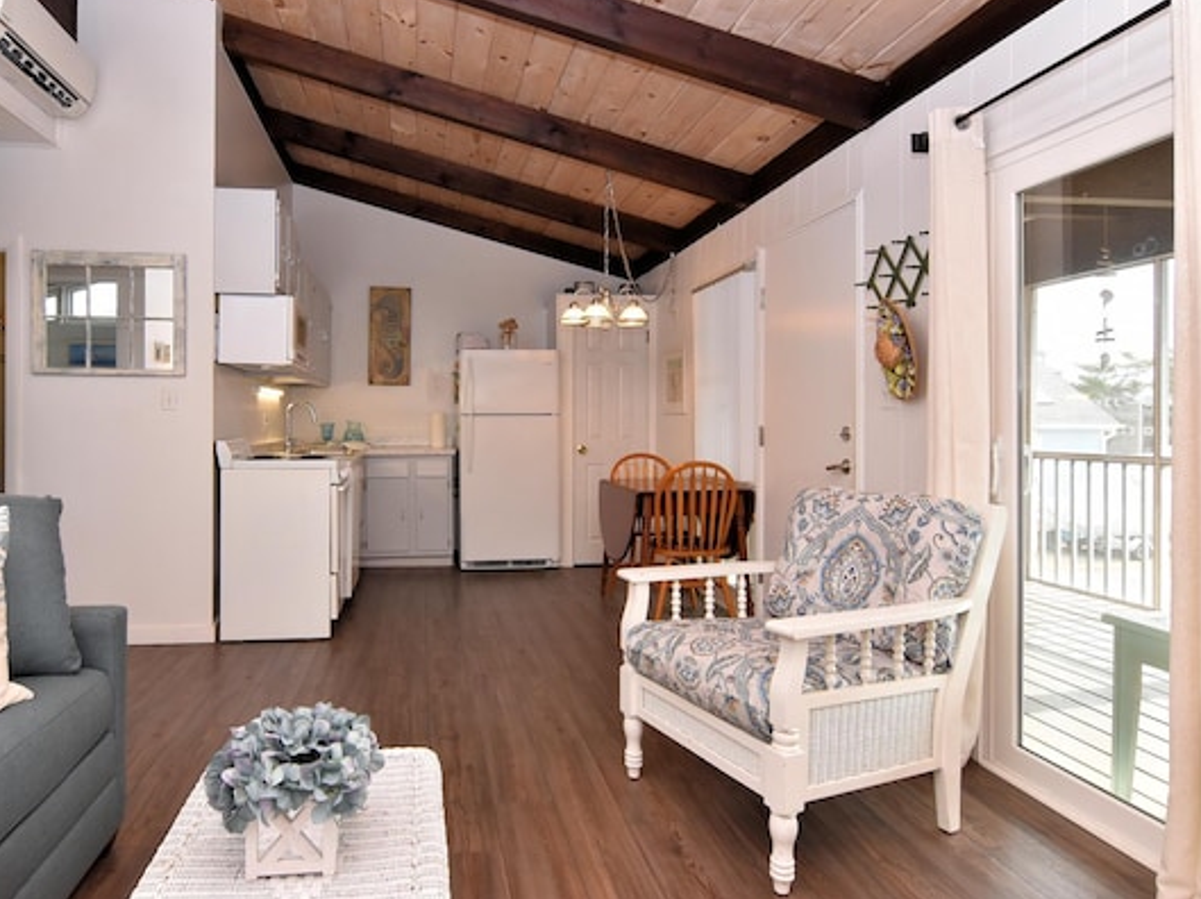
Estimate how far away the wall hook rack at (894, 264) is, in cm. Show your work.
Edge pixels: (908, 233), (908, 309)
Real size ~ 27.0 cm
Size in pixels = 309 - 233 = 76 px
Focal length ~ 800 px
Distance = focal length * real size / size in pixels = 800 * 27.0 / 76 = 284.2 cm
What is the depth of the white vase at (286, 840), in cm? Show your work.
Edge pixels: (243, 840), (341, 840)
Real size ~ 14.8 cm
Size in pixels = 341 - 243 = 98 px
Distance = focal length * real size / size in pixels = 800 * 14.8 / 98 = 120.8 cm
